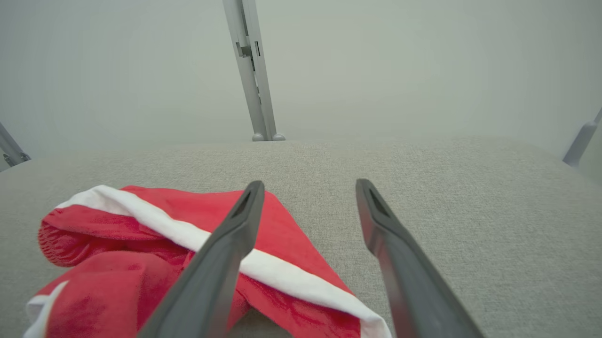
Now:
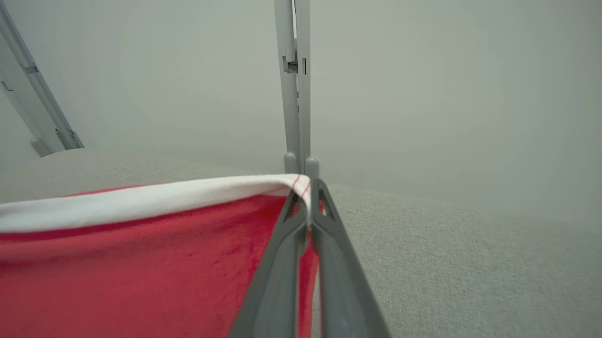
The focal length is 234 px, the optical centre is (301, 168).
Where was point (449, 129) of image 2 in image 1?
[388, 87]
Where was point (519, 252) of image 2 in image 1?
[444, 149]
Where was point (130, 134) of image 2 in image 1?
[90, 145]
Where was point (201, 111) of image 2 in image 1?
[164, 108]
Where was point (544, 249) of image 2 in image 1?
[462, 145]
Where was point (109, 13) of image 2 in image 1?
[55, 23]
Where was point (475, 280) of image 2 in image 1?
[413, 168]
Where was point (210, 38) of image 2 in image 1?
[164, 34]
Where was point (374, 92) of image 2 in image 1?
[322, 64]
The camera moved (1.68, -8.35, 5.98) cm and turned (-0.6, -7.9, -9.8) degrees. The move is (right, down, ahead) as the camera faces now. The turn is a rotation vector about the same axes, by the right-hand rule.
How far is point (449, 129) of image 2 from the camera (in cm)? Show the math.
In image 1: (388, 87)
Lens distortion: small
Without the rotation = (388, 87) rotated by (0.6, 7.9, 9.8) degrees = (441, 99)
Disparity in y = 99 - 129 = -30 px
Pixels from centre = 99 - 168 = -69 px
Depth = (focal length × move down - pixels from centre × move ahead) / disparity = (234 × (-8.35) - (-69) × 5.98) / (-30) = (-1953.9 - (-412.62)) / (-30) = -1541.28 / (-30) = 51.4 cm
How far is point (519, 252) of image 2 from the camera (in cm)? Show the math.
In image 1: (444, 149)
Lens distortion: too large to triangulate
Depth ≈ 24.9 cm
